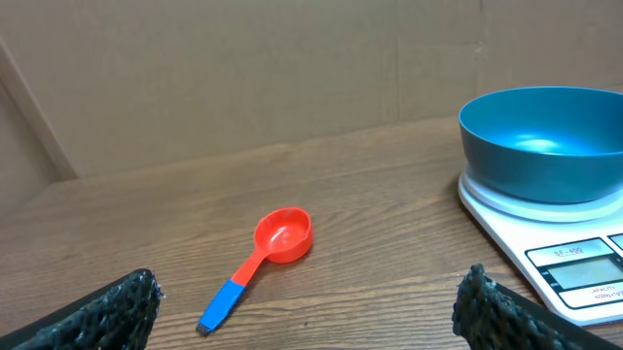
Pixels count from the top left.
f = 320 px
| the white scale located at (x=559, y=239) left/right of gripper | right |
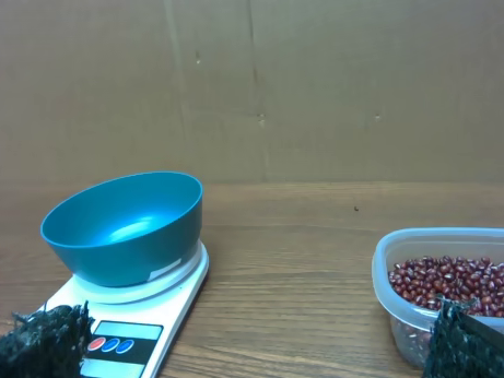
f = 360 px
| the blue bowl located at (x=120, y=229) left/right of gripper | left |
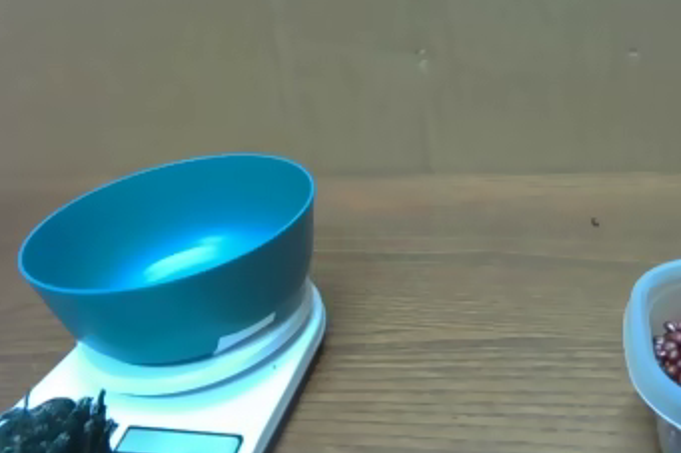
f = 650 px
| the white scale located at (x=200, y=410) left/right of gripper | left |
